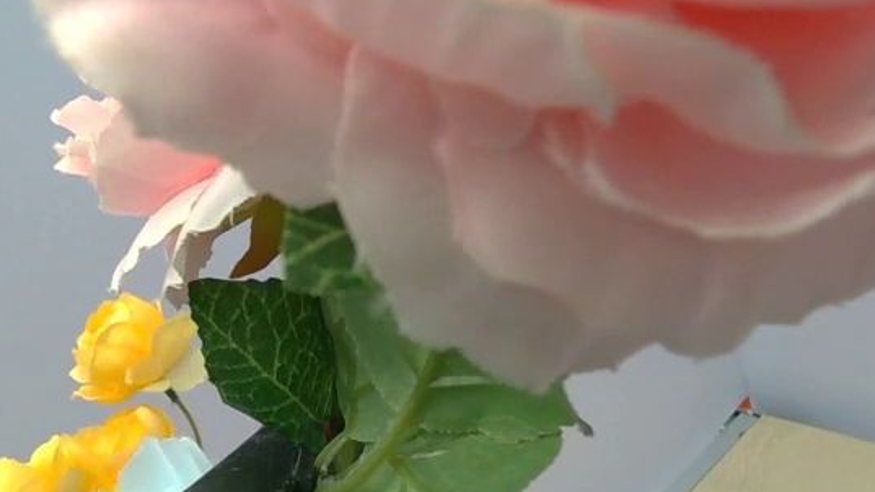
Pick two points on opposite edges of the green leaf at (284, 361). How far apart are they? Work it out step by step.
Physical span ≈ 1.8 cm
Opposite edges: (206, 361), (334, 361)
Apparent span = 334 - 206 = 128 px
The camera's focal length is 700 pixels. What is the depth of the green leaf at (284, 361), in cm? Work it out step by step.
Depth = focal length * physical span / apparent span = 700 * 1.8 / 128 = 9.8 cm
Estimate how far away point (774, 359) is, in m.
0.784
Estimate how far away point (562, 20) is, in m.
0.051
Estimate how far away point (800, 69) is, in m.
0.051
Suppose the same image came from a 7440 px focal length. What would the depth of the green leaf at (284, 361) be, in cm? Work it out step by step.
Depth = focal length * physical span / apparent span = 7440 * 1.8 / 128 = 104.6 cm
